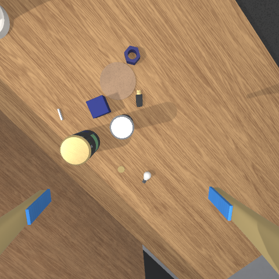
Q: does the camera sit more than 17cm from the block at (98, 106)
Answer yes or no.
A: Yes
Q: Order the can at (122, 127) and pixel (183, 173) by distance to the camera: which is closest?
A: The can at (122, 127)
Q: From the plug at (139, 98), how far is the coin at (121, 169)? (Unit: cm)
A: 22.4cm
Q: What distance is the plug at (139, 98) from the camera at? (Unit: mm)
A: 417mm
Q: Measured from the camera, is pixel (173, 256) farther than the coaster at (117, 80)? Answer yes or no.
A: Yes
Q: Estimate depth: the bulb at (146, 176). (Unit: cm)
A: 44.8cm
